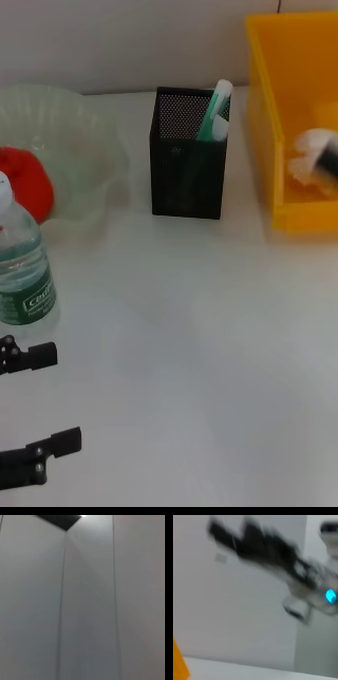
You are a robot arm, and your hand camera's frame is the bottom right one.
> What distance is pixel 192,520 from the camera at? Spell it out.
Eight hundred forty-seven millimetres
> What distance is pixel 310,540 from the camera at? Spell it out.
Two thousand three hundred thirteen millimetres
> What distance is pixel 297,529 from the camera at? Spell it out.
Eight hundred nineteen millimetres
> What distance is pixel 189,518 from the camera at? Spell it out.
Eight hundred forty-eight millimetres
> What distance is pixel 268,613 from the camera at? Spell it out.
Eight hundred thirty-six millimetres
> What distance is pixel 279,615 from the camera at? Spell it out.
Eight hundred thirty-four millimetres
